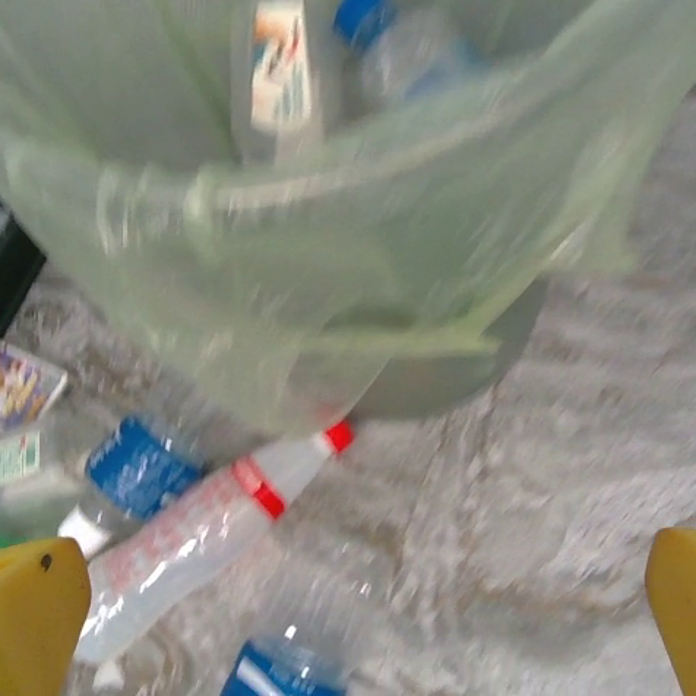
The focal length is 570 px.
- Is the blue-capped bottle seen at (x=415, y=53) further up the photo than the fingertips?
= yep
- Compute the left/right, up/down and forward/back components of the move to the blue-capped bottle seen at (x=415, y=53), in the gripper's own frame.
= right 0.033m, then up 0.085m, then forward 0.313m
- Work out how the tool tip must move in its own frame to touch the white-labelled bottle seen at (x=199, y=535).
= left 0.097m, then down 0.176m, then forward 0.190m
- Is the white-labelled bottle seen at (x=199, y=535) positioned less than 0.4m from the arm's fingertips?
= yep
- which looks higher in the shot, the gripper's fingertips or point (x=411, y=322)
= point (x=411, y=322)
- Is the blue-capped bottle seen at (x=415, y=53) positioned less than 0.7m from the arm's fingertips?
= yep
